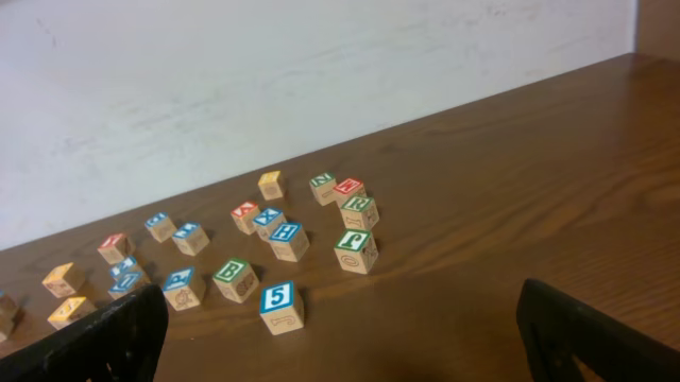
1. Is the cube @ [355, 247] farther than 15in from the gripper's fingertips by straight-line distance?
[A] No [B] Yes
A
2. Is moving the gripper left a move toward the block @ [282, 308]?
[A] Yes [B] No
A
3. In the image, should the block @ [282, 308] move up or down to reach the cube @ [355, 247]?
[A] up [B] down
A
